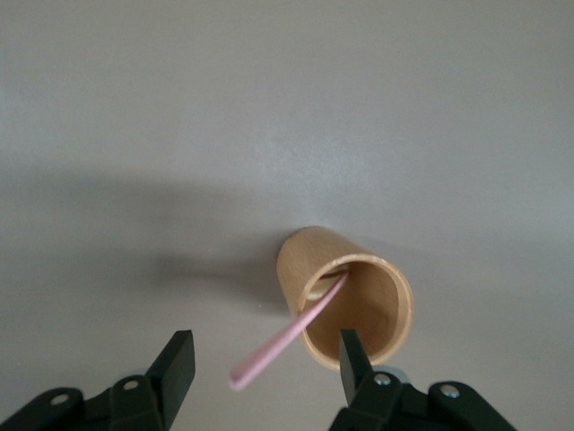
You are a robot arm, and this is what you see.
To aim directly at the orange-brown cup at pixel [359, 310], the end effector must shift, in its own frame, down.
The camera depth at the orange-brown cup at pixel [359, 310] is 28 cm.
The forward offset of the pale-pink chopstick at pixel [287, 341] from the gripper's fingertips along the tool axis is 3 cm.
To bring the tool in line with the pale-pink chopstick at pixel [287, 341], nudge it right.
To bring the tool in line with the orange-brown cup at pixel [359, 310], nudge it right.
